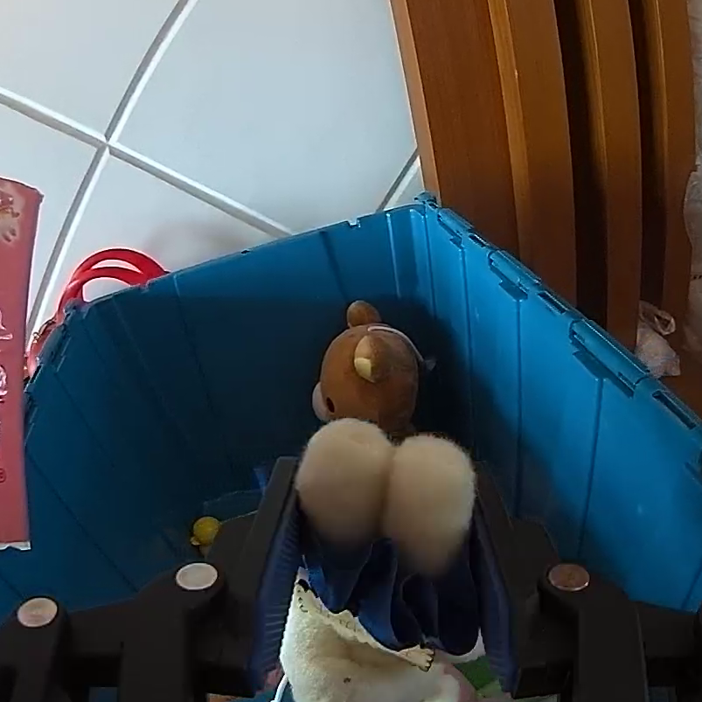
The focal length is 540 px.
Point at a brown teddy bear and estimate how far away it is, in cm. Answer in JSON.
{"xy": [370, 371], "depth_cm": 46.8}
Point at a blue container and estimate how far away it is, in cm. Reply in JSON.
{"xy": [176, 387], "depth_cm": 58.5}
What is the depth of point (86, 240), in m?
0.712
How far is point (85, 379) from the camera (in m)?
0.457
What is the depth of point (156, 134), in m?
0.680
